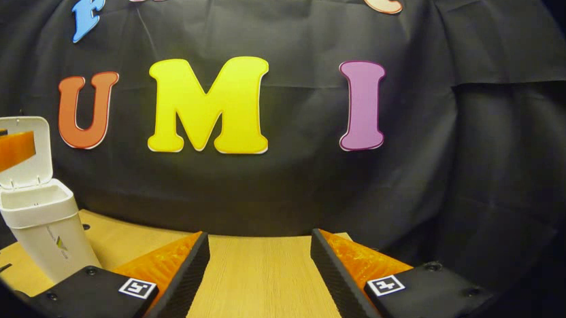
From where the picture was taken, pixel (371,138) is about 64.5 centimeters away.
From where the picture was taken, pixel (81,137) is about 50.9 centimeters away.
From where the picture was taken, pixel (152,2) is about 45.0 centimeters away.
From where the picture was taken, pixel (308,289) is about 48.2 centimeters away.
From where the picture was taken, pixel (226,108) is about 57.5 centimeters away.
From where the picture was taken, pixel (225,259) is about 58.3 centimeters away.
